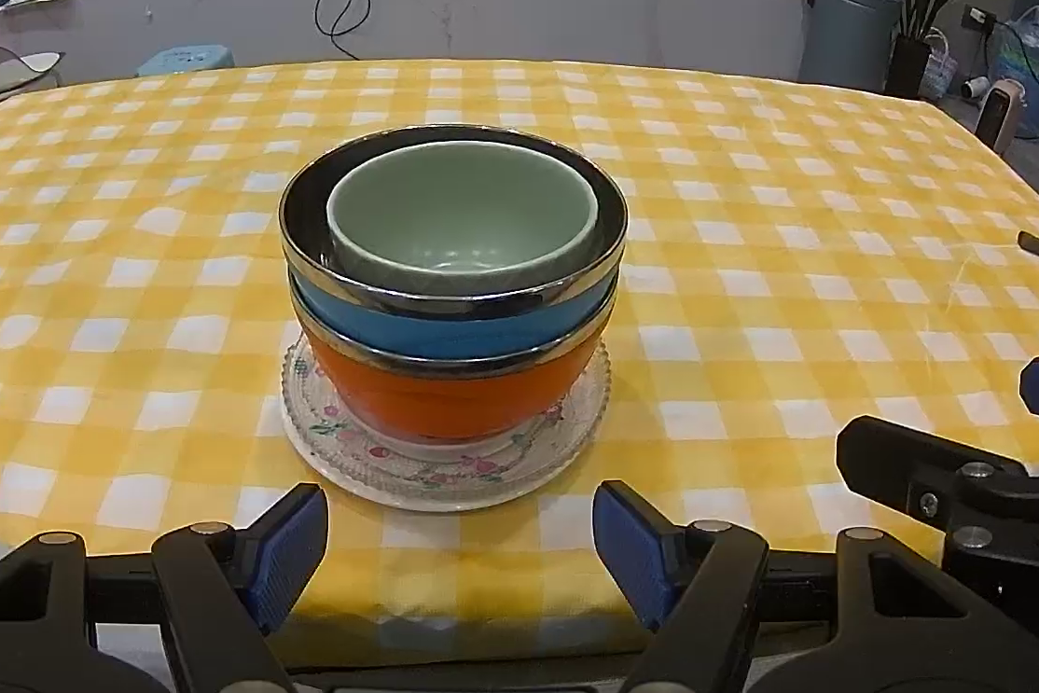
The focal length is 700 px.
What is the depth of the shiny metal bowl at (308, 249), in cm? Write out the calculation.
True span ≈ 12.1 cm
Opposite edges: (279, 221), (626, 221)
Apparent span = 626 - 279 = 347 px
Distance from the camera = focal length · true span / apparent span = 700 · 12.1 / 347 = 24.4 cm
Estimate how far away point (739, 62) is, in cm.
174.4
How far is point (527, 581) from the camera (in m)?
0.255
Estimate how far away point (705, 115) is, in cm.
59.3
